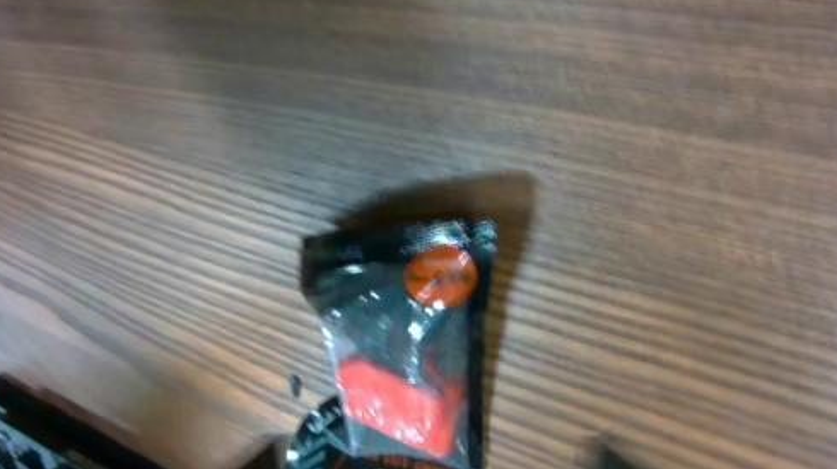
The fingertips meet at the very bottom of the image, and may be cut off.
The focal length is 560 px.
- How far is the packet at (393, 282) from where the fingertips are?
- 2.9 inches.
